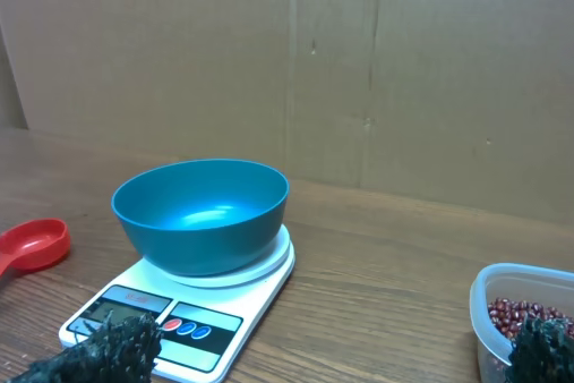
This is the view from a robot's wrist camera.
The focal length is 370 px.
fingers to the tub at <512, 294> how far Looks like 28.2 centimetres.
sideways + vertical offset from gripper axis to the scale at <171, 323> It's 14.6 centimetres to the left and 15.5 centimetres down in the gripper's frame.
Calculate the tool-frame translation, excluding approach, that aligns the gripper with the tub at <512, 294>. The in-plane displacement from the gripper axis to the tub at <512, 294> amounts to 15.3 centimetres to the right and 13.8 centimetres down.
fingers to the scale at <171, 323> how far Looks like 27.3 centimetres.
